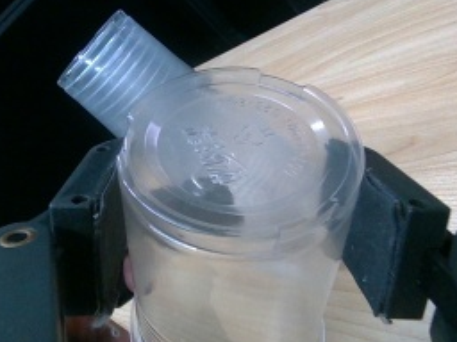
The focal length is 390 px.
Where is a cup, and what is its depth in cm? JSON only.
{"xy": [124, 65], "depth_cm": 18.5}
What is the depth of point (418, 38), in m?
0.31
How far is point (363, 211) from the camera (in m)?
0.08
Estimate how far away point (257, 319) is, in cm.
8.1
